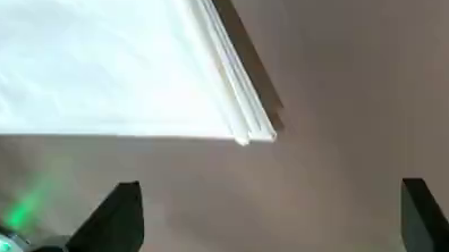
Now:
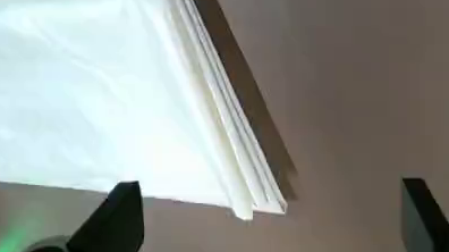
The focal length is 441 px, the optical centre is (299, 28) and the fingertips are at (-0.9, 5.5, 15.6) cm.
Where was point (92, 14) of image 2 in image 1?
out of view
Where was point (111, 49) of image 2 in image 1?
[131, 13]
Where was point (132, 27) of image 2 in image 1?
out of view
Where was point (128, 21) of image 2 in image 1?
out of view
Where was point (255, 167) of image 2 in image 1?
[250, 103]
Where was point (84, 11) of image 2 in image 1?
out of view
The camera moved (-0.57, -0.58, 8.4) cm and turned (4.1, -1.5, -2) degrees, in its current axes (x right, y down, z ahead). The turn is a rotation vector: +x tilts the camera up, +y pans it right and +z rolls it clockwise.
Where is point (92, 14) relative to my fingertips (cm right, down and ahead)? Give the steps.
Match in image 1: out of view, so can't triangulate
Estimated depth ~ 30.9 cm
Right of the camera = (x - centre x) * depth / focal length = (92 - 299) * 30.9 / 441 = -14.5 cm
Down from the camera = (y - centre y) * depth / focal length = (14 - 28) * 30.9 / 441 = -1.0 cm
From the fingertips = (right, down, depth) - fingertips = (-14.5, -1.0, 30.9) - (-0.9, 5.5, 15.6) = (-13.6, -6.5, 15.3) cm
Between the fingers? no
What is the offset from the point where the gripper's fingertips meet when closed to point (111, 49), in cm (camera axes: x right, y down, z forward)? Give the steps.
Match in image 1: (131, 13)
Lens distortion: small
Without the rotation = (131, 13) rotated by (-4.1, 1.5, 2) degrees = (144, 39)
Disparity in x = 144 - 111 = 33 px
Pixels from centre = 144 - 299 = -155 px
Depth = (focal length * move right - pixels from centre * move ahead) / disparity = (441 * (-0.57) - (-155) * 8.4) / 33 = (-251.37 - (-1302)) / 33 = 1050.63 / 33 = 31.8 cm
Right of the camera = (x - centre x) * depth / focal length = (111 - 299) * 31.8 / 441 = -13.6 cm
Down from the camera = (y - centre y) * depth / focal length = (49 - 28) * 31.8 / 441 = 1.5 cm
From the fingertips = (right, down, depth) - fingertips = (-13.6, 1.5, 31.8) - (-0.9, 5.5, 15.6) = (-12.7, -4.0, 16.2) cm
Between the fingers? no
